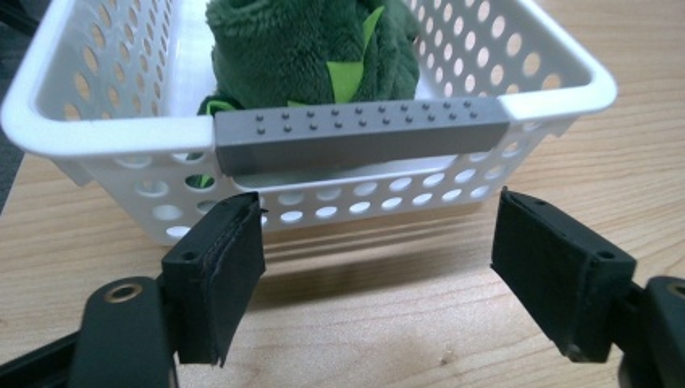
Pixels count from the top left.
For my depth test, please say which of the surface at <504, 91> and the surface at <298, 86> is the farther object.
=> the surface at <504, 91>
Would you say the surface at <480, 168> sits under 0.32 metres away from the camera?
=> yep
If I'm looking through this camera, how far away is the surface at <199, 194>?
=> 0.097 metres
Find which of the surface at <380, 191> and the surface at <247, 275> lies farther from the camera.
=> the surface at <380, 191>
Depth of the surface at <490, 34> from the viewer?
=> 0.161 metres
